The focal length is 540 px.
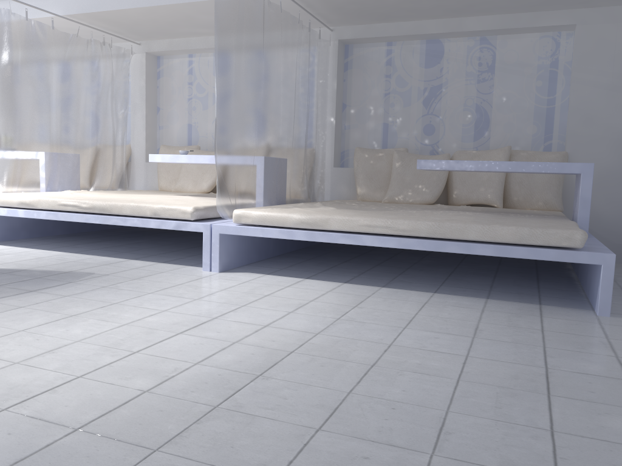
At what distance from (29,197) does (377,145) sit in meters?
3.01

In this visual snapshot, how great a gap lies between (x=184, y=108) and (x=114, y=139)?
0.85 m

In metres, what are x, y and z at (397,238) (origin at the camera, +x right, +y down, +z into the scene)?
(0.47, 0.03, 2.90)

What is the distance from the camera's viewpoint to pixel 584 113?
14.1 feet

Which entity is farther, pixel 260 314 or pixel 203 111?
pixel 203 111

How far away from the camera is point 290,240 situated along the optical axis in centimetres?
433

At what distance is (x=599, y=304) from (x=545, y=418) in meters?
1.37

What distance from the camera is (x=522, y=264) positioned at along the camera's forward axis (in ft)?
13.4

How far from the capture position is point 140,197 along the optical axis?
417 centimetres

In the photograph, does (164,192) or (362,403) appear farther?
(164,192)

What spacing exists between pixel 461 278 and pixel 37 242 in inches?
132

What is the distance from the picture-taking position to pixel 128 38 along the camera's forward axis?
5.72 metres

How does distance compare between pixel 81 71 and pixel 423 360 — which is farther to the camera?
pixel 81 71

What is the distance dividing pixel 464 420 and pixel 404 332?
0.79 metres

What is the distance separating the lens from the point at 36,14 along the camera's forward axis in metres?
5.05

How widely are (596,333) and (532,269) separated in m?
1.65

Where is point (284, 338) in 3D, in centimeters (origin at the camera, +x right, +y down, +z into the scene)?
(-10, 40, 204)

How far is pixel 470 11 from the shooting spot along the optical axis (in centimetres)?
441

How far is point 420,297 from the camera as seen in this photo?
2.85 m

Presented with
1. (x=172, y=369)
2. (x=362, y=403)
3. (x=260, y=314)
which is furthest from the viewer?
(x=260, y=314)

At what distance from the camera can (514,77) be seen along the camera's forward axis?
15.3 feet

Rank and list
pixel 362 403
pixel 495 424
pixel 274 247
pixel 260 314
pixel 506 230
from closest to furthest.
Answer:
1. pixel 495 424
2. pixel 362 403
3. pixel 260 314
4. pixel 506 230
5. pixel 274 247

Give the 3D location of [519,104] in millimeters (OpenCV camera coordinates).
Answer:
(1805, -1117, 4660)
